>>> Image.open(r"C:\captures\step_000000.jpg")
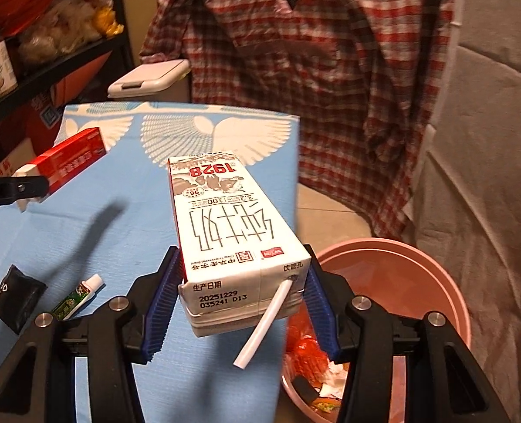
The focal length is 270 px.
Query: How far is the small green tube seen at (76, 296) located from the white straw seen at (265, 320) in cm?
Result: 22.2 cm
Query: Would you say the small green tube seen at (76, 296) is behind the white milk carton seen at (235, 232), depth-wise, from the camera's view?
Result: Yes
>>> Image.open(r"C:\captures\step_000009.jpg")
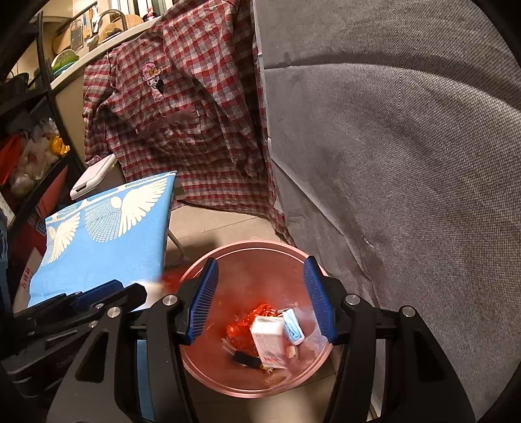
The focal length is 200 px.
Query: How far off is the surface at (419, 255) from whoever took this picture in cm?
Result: 10.2 cm
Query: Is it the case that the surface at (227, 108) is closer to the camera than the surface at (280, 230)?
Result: Yes
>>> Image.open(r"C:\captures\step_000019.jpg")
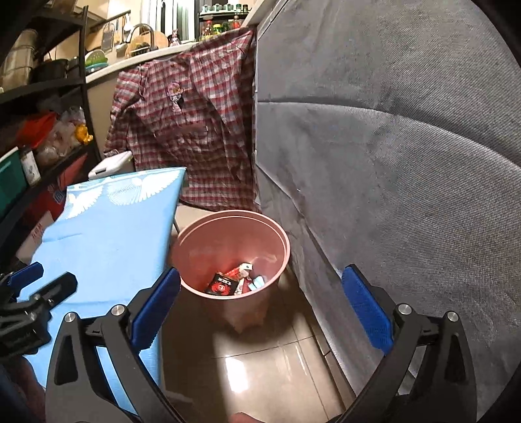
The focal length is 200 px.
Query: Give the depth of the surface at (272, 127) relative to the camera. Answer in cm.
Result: 42.8 cm
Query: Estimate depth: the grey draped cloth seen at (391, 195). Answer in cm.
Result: 13.6 cm
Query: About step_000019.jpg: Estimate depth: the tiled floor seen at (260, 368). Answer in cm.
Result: 41.5 cm
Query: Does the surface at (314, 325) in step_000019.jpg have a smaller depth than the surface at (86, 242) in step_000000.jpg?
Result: No
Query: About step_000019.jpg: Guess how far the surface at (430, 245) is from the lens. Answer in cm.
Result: 10.0 cm
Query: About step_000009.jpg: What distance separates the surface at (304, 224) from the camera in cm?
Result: 35.1 cm
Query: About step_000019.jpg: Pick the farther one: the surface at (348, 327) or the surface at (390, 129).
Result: The surface at (348, 327)
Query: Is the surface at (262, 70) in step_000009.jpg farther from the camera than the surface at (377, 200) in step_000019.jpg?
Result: Yes
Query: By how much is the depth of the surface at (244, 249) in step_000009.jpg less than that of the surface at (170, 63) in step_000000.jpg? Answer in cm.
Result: 35.0 cm
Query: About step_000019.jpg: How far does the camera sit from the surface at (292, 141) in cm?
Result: 33.3 cm
